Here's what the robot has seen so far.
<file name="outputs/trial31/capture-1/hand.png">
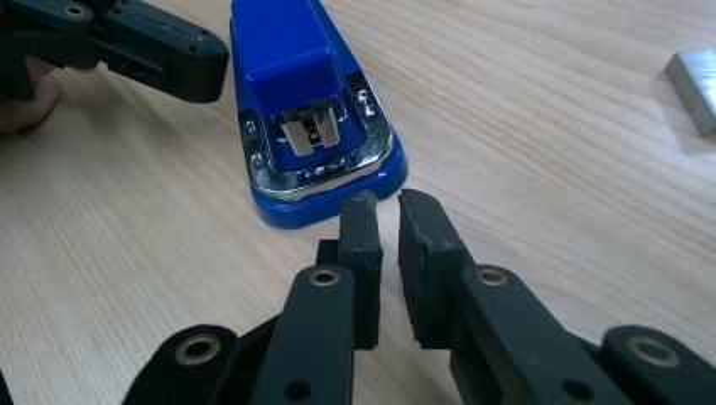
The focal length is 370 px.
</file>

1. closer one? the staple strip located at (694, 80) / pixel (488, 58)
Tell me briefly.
Closer: the staple strip located at (694, 80)
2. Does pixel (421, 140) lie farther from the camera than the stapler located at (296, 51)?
Yes.
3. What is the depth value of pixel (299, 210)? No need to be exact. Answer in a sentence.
The camera is 13 centimetres from pixel (299, 210).
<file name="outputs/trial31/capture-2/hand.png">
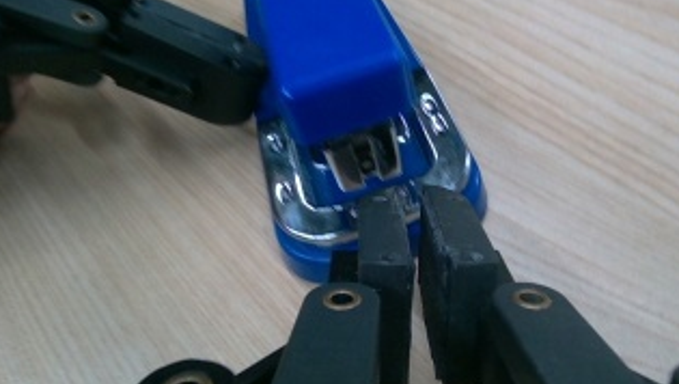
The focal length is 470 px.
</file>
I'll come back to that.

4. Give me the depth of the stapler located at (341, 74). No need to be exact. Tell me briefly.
Maybe 8 centimetres.
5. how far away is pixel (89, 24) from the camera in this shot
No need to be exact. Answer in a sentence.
I'd say 12 centimetres.
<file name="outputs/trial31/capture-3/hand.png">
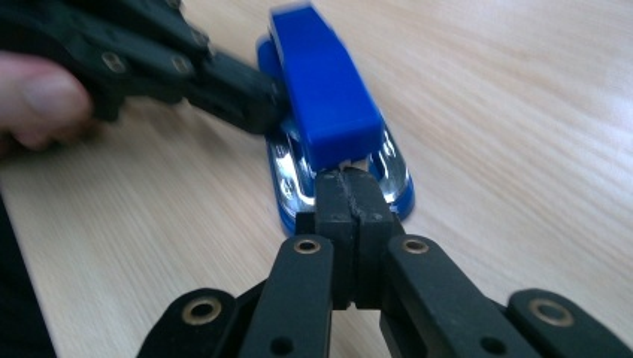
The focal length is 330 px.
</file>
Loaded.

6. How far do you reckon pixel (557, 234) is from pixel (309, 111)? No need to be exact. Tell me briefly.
Roughly 11 centimetres.
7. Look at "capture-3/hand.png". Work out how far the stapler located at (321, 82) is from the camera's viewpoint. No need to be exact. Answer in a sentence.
The depth is 10 centimetres.
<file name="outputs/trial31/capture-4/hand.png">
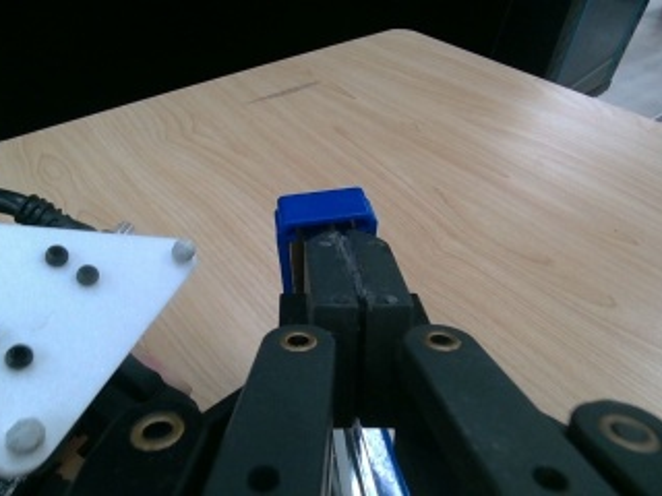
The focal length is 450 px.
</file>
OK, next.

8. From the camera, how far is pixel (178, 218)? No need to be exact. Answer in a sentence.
That's 31 centimetres.
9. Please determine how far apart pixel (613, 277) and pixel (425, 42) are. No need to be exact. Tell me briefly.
Around 40 centimetres.
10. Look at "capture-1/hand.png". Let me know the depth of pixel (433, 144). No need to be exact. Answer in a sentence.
The depth is 14 centimetres.
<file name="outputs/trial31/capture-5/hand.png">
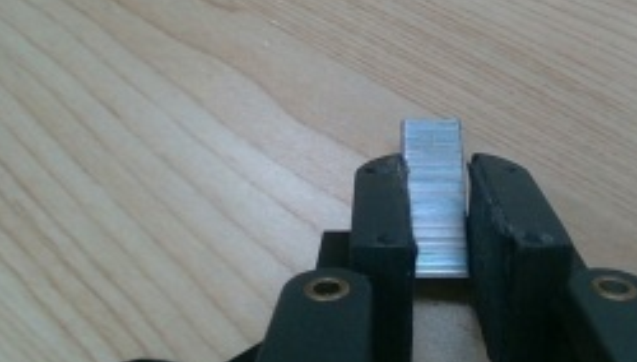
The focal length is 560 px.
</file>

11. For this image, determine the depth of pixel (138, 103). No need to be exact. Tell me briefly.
Roughly 15 centimetres.
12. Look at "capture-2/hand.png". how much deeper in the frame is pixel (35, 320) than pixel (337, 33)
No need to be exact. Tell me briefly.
5 centimetres farther.
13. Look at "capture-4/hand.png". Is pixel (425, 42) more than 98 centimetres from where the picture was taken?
No.
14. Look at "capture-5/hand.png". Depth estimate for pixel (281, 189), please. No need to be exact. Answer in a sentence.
It's about 13 centimetres away.
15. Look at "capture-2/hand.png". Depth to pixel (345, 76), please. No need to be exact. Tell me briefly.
8 centimetres or so.
